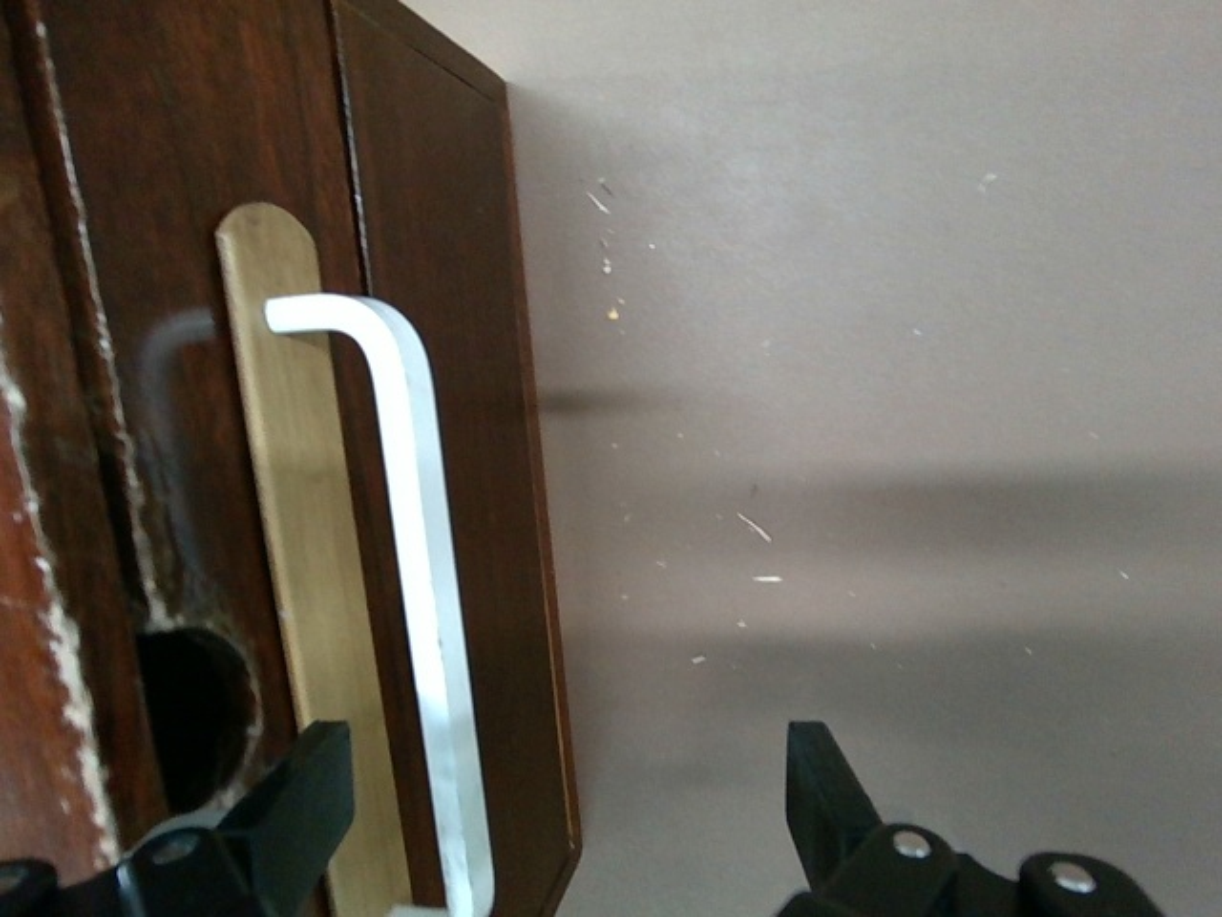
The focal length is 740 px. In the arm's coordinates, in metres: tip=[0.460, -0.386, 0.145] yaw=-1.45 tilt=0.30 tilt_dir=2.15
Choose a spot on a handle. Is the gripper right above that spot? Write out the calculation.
Handle: pixel (405, 402)
Spot straight below the gripper: (691, 536)
Error right in the picture ~ -0.033 m
Error up in the picture ~ 0.078 m
Picture right, in the arm's axes = (cos(yaw), sin(yaw)) = (cos(-1.45), sin(-1.45)) = (0.121, -0.993)
Picture up, in the arm's axes = (-sin(yaw), cos(yaw)) = (0.993, 0.121)
Move = error right * picture right + error up * picture up = -0.033 * (0.121, -0.993) + 0.078 * (0.993, 0.121) = (0.073, 0.042) m
Target = tip + move = (0.460, -0.386) + (0.073, 0.042) = (0.533, -0.344) m
Distance to move = sqrt(0.073**2 + 0.042**2) = 0.084 m
Lined up (within 0.02 m)? 0.084 >= 0.02, so no
